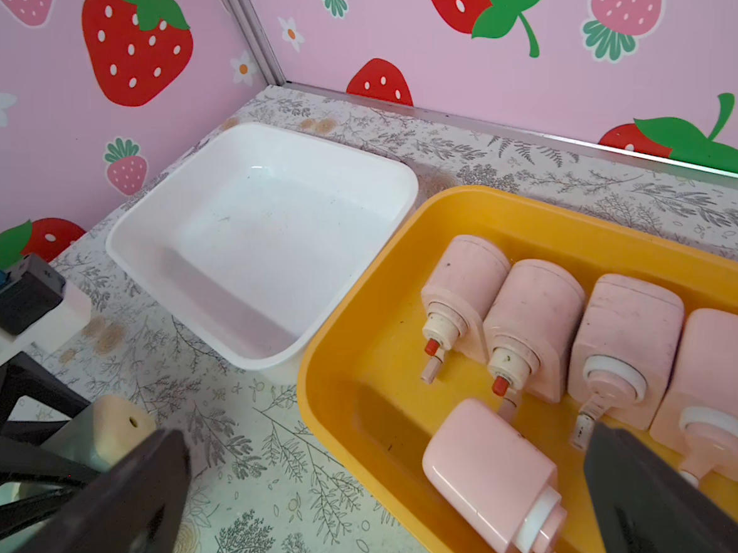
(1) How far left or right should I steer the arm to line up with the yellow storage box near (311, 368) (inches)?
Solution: 2 in to the left to line up with the yellow storage box near (311, 368).
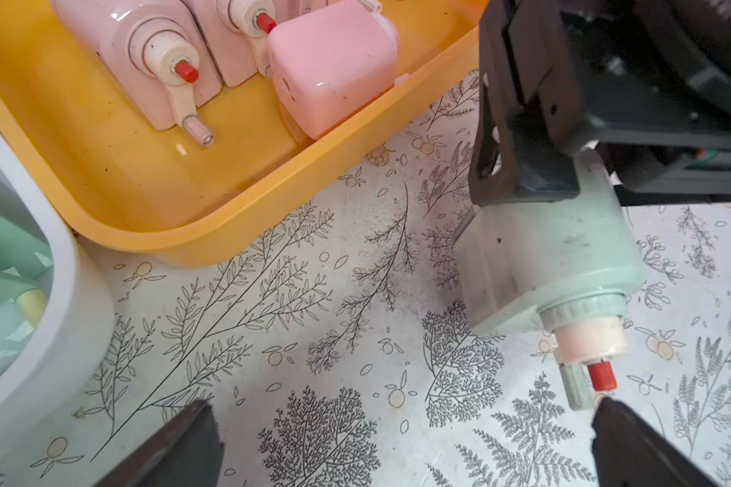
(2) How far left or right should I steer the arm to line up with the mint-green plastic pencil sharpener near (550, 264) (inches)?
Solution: 2 in to the right to line up with the mint-green plastic pencil sharpener near (550, 264).
